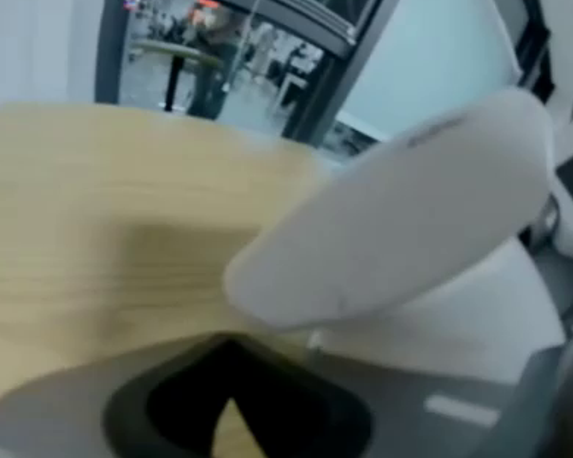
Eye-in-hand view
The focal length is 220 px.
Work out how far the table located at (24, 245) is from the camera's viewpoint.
about 9 cm
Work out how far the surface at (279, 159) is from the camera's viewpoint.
about 38 cm
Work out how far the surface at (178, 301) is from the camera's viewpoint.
about 14 cm
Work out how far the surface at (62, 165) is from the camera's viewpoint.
about 16 cm
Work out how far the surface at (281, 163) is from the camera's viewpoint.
about 37 cm
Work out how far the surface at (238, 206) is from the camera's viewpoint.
about 25 cm
